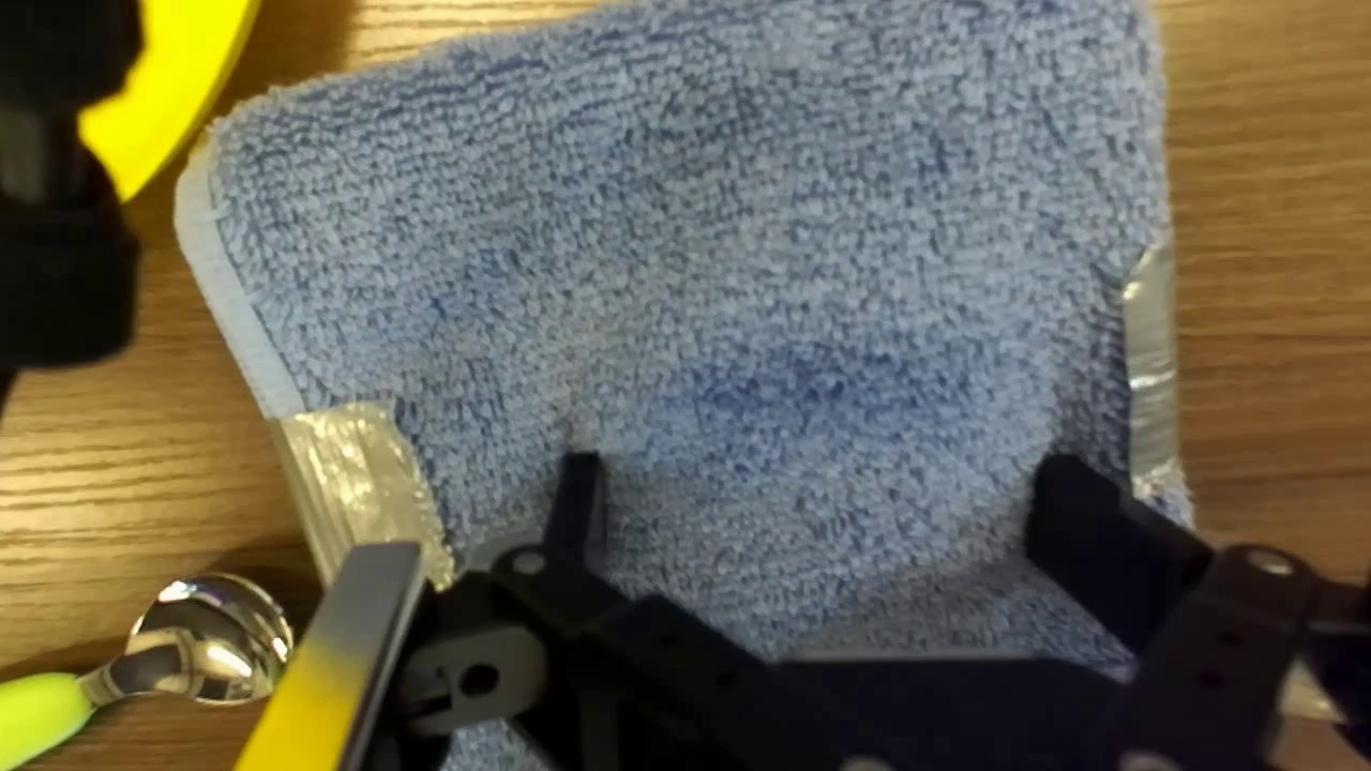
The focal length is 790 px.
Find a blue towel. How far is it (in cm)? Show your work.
Location: (729, 258)
Edges: (225, 336), (1123, 336)
Size in the image = 1123 − 225 = 898 px
Real size ≈ 17.9 cm
Distance = focal length × real size / size in the image = 790 × 17.9 / 898 = 15.7 cm
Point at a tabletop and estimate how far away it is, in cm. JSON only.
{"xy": [1276, 269], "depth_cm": 17.3}
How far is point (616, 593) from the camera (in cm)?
10.4
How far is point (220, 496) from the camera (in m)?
0.187
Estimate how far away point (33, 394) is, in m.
0.183
